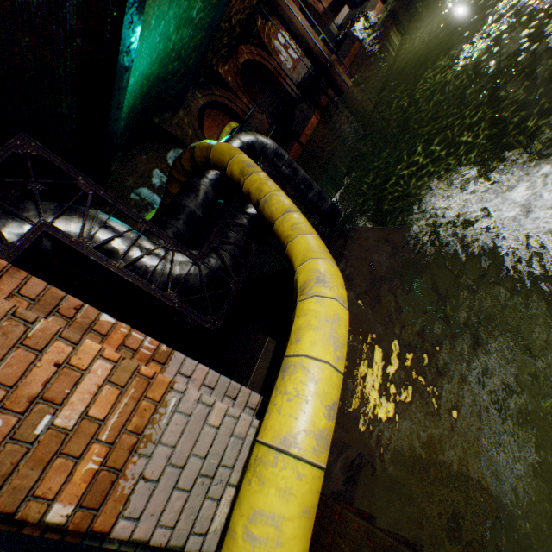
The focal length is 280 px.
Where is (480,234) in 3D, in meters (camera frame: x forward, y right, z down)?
(2.42, 1.80, -0.37)

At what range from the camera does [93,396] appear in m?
1.25

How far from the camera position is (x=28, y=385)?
113 cm

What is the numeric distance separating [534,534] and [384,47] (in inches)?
1214

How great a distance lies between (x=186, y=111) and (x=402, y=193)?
10.8 m

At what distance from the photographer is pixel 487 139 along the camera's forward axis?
10.6 m

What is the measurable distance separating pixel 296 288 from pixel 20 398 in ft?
5.77

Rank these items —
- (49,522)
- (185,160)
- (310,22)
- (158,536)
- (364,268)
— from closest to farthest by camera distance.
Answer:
1. (49,522)
2. (158,536)
3. (364,268)
4. (185,160)
5. (310,22)

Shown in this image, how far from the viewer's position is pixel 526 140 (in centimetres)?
896

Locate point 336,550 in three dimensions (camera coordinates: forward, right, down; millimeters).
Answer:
(1288, 284, 1282)

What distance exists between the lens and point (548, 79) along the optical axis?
31.1 ft

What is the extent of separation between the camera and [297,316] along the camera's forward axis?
1.98 meters

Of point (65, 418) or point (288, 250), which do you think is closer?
point (65, 418)

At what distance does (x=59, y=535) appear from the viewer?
131 cm

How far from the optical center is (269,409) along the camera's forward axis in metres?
1.57

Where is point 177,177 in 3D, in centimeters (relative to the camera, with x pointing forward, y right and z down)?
(510, -182, -182)

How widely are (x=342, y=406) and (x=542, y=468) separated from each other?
118 cm

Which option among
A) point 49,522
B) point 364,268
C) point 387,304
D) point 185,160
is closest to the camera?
point 49,522

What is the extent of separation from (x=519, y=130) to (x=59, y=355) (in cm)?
1353

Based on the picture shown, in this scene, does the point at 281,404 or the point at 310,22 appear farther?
the point at 310,22

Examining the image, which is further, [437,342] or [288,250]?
[288,250]

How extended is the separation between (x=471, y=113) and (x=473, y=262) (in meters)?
14.3

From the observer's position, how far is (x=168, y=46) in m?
7.92
